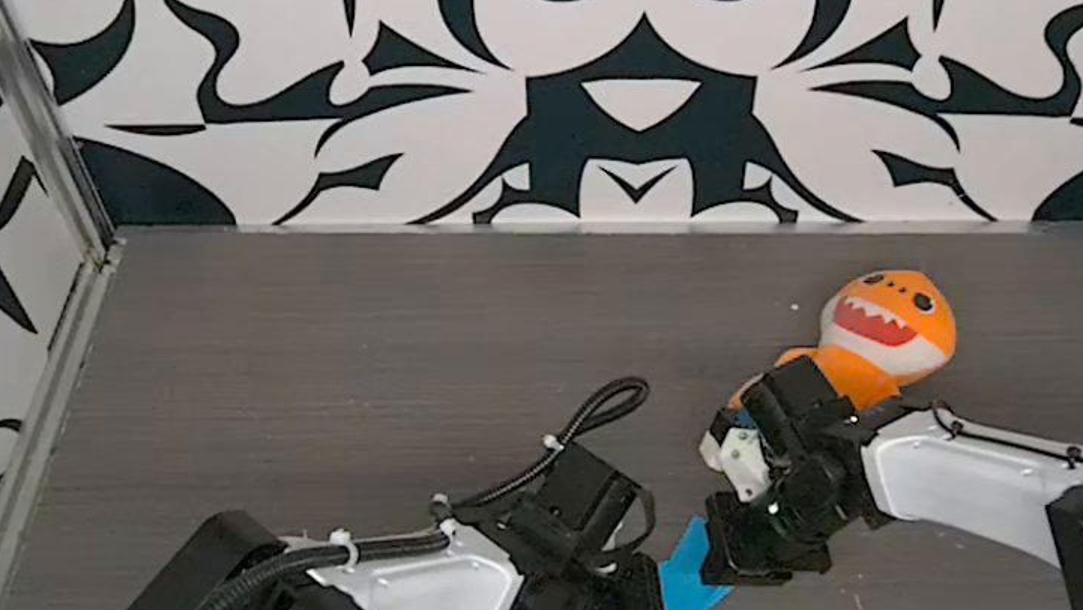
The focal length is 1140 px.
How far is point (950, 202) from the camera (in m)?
1.276
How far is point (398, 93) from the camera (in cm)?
116.3
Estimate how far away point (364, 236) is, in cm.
125.0
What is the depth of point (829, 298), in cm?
110.7
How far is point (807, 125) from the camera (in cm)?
119.1
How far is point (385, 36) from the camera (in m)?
1.105
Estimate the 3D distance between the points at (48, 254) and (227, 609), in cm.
94.1
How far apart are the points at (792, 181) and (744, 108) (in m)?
0.111
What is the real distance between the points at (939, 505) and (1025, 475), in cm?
8.2
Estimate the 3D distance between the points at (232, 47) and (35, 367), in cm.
39.7
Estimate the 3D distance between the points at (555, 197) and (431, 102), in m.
0.176
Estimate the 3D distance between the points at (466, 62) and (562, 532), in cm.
55.9
